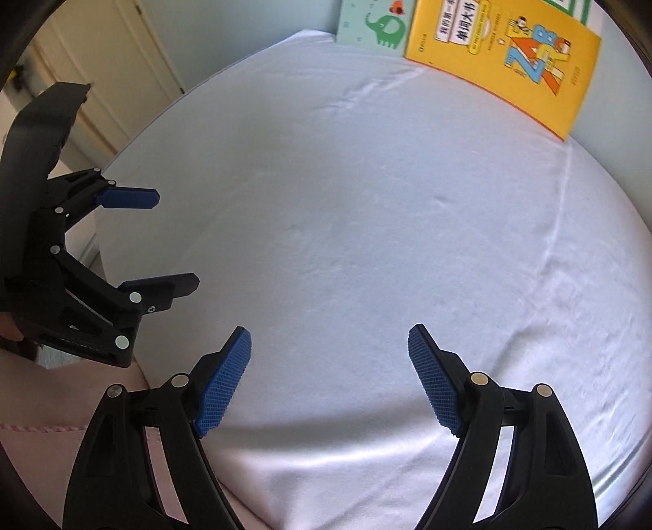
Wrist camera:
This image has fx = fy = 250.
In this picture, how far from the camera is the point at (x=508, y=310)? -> 178 mm
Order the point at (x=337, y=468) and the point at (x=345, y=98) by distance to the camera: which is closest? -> The point at (x=337, y=468)
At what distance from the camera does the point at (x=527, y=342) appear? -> 164 mm
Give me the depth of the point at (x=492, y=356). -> 167 mm
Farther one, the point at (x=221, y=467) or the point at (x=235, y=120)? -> The point at (x=235, y=120)
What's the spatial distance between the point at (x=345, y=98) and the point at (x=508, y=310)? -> 337 mm
